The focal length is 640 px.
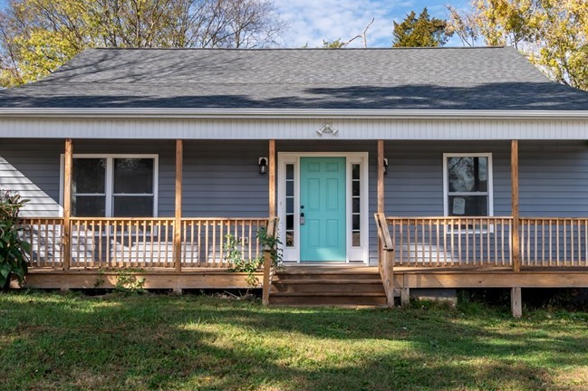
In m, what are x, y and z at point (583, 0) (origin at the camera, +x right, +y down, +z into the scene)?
(7.99, -5.39, 17.11)

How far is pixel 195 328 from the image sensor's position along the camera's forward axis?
279 inches

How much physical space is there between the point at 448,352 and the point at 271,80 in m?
7.08

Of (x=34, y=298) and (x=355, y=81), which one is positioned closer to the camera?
(x=34, y=298)

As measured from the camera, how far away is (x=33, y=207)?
11238mm

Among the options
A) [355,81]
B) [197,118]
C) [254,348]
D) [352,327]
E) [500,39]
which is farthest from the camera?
[500,39]

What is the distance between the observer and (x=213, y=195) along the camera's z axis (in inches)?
445

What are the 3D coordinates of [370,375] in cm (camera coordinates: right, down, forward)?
(66, 156, 568)

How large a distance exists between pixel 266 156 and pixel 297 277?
7.81ft

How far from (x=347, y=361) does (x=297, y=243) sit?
201 inches

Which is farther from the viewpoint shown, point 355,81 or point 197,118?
point 355,81

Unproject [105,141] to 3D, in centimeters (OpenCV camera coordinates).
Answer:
(-330, -95, 1114)

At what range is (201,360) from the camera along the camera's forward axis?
19.5ft

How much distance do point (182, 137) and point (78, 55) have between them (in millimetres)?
5565

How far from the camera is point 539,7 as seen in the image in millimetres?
19992

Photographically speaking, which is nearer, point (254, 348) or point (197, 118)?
point (254, 348)

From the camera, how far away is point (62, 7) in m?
25.0

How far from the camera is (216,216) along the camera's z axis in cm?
1130

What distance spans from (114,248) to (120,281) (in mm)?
513

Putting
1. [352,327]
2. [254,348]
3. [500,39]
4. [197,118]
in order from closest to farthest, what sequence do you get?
[254,348] < [352,327] < [197,118] < [500,39]

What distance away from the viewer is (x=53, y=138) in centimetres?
970

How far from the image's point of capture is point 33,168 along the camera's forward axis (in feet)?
36.9

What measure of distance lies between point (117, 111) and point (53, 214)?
2896 mm
